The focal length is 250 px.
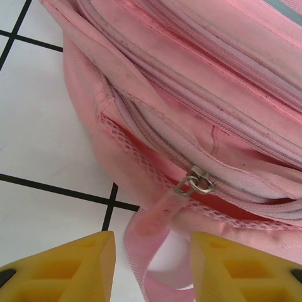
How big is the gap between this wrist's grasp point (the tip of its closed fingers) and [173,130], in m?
0.054

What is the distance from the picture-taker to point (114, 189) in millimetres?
164

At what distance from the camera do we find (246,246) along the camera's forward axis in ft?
0.253

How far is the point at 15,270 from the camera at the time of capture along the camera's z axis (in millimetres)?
64

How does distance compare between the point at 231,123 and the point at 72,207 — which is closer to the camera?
the point at 231,123

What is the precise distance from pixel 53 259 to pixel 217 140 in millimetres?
109

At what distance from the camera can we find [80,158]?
0.165 m

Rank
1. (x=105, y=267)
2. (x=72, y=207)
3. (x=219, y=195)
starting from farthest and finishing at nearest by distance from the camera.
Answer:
(x=72, y=207), (x=219, y=195), (x=105, y=267)

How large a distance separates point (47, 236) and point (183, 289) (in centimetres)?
9.0

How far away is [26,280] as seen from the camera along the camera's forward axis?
0.197 feet

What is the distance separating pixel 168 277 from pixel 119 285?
3.1 cm

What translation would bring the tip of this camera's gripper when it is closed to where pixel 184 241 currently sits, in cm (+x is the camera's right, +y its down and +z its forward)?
(2.1, 2.4, 6.8)

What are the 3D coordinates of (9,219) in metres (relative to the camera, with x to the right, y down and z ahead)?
(-0.086, 0.042, 0.148)

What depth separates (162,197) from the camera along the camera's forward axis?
132mm

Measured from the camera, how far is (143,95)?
127 mm

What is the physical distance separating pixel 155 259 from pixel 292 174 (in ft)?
0.314

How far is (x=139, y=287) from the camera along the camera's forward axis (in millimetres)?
150

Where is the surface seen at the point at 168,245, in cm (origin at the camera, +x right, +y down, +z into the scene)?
(1.1, 6.0, 15.9)

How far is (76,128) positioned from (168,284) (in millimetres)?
117

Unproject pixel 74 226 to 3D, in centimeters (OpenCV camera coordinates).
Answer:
(-4.8, 4.7, 15.4)

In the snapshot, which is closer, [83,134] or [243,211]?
[243,211]

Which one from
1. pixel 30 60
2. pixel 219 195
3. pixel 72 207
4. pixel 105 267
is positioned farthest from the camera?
pixel 30 60

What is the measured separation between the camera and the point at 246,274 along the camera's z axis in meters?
0.073

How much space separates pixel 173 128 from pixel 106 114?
0.152 ft

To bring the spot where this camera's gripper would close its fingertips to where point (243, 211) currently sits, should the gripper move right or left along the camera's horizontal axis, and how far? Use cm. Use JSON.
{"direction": "right", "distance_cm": 5.1}

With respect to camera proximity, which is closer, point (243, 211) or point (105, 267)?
point (105, 267)

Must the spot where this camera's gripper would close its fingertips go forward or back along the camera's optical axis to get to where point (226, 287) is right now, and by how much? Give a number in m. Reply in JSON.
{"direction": "back", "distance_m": 0.036}
